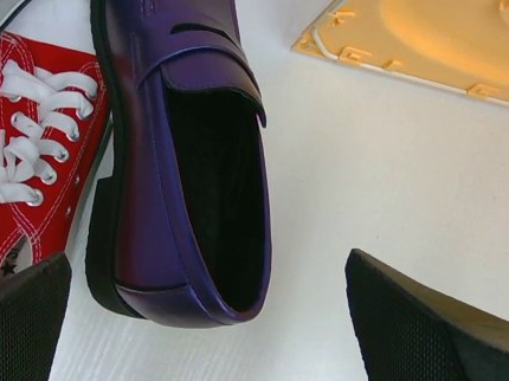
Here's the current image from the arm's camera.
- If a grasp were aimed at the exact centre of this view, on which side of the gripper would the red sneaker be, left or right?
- left
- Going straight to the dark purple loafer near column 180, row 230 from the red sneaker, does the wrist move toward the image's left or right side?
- right
